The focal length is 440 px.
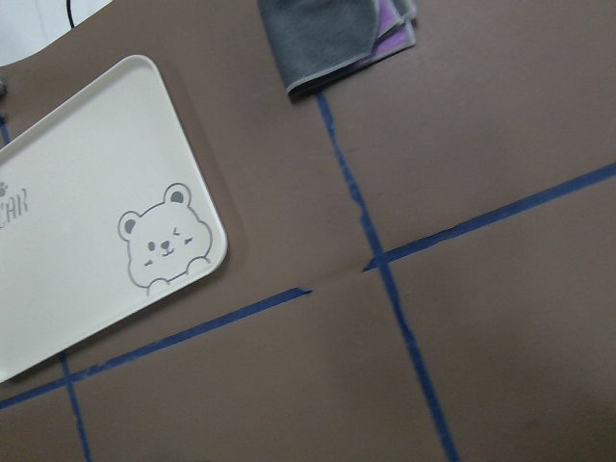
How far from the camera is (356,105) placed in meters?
0.429

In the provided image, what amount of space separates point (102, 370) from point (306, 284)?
266 mm

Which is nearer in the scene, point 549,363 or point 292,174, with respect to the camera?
point 549,363

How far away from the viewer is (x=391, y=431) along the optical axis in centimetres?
40.3

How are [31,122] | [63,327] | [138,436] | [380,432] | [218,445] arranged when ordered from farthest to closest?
[31,122] > [63,327] > [138,436] > [218,445] > [380,432]

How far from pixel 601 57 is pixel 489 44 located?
0.290ft

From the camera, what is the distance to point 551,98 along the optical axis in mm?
375

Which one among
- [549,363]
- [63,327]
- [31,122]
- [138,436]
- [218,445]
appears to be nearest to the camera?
[549,363]

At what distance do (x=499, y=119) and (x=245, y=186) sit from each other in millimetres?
248

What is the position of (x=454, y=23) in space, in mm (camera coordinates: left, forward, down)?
(-132, 404, -187)

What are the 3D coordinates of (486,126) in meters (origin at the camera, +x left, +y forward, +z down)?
(-0.156, 0.390, -0.090)

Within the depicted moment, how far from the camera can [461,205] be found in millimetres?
394

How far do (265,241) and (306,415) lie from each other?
0.174 metres

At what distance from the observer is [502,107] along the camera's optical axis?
38.7 centimetres

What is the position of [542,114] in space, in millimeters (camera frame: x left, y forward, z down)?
(-198, 377, -98)

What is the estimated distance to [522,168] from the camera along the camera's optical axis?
38.0 centimetres

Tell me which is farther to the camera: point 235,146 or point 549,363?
point 235,146

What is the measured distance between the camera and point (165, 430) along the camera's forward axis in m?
0.478

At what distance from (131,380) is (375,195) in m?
0.337

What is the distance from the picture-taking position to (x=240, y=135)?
0.467 meters

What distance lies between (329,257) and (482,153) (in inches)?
6.57

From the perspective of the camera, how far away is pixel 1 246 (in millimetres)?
567

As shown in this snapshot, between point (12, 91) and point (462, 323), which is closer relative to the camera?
point (462, 323)
